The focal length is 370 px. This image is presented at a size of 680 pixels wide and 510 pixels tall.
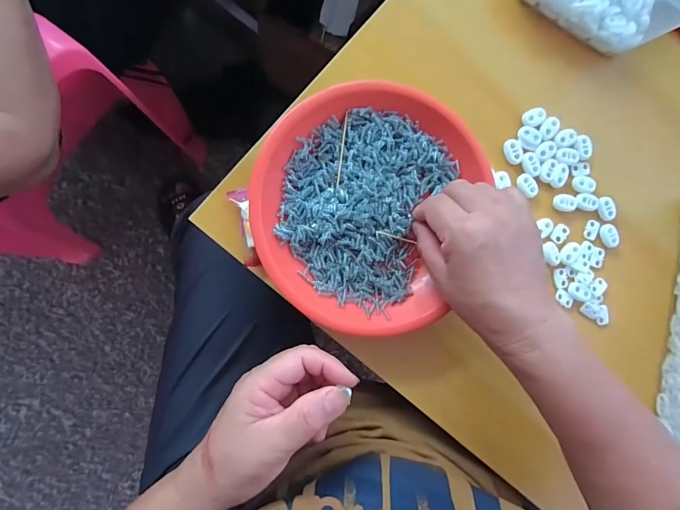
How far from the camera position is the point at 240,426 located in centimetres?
23.1

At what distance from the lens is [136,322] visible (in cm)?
80.2

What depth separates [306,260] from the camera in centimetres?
29.6

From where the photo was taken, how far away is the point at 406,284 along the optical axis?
0.312m

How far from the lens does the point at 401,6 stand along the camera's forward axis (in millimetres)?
323

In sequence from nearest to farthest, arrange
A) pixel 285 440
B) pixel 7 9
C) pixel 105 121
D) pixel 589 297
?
pixel 285 440 < pixel 7 9 < pixel 589 297 < pixel 105 121

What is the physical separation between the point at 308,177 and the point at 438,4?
0.205 metres

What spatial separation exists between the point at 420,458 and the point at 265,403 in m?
0.146

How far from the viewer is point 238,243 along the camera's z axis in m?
0.289

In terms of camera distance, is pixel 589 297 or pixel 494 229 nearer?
pixel 494 229

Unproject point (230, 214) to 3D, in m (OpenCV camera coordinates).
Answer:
(-0.085, -0.031, 0.287)

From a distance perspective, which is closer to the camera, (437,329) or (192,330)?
(437,329)

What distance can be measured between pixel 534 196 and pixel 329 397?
0.250 meters

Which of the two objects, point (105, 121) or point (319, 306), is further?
point (105, 121)

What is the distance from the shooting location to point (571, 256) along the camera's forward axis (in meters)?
0.337

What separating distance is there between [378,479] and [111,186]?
782 mm

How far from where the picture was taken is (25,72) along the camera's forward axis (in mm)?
262

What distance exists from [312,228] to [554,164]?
0.229 m

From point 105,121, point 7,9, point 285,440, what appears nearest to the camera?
point 285,440

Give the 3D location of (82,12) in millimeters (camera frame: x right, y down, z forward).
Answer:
(-282, -266, 405)

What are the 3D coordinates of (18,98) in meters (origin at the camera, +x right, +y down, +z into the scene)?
(-0.226, -0.110, 0.260)

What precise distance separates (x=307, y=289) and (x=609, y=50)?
0.350m

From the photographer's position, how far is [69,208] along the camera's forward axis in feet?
2.520
